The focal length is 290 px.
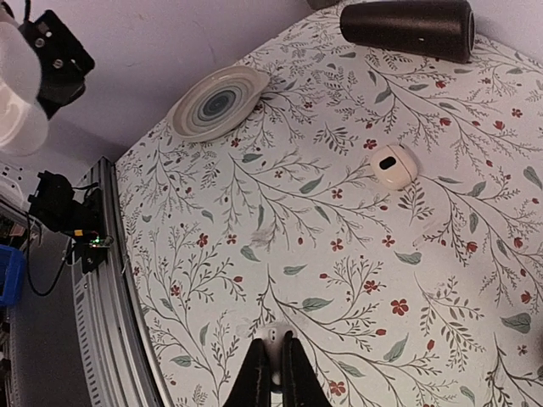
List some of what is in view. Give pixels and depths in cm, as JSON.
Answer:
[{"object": "small white earbud", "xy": [273, 337], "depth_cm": 9.0}]

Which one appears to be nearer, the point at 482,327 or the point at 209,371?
the point at 482,327

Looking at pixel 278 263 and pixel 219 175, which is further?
pixel 219 175

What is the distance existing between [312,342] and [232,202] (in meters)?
0.209

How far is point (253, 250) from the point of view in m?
0.336

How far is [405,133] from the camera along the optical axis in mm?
328

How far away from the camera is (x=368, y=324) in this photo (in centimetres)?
24.5

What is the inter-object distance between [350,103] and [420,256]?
237mm

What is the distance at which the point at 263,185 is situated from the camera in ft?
1.243

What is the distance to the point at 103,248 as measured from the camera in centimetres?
45.0

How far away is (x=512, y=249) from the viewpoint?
8.40 inches

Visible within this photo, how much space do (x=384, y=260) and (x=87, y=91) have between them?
2.138 feet

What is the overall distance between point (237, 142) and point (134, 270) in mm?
258

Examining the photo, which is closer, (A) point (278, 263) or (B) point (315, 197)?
(A) point (278, 263)

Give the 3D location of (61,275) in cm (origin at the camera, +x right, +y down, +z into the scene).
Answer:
(-44.6, 15.7, 48.5)

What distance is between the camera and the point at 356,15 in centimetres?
38.6

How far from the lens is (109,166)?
61.7 centimetres

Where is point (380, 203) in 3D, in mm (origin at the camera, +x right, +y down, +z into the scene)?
(117, 2, 300)
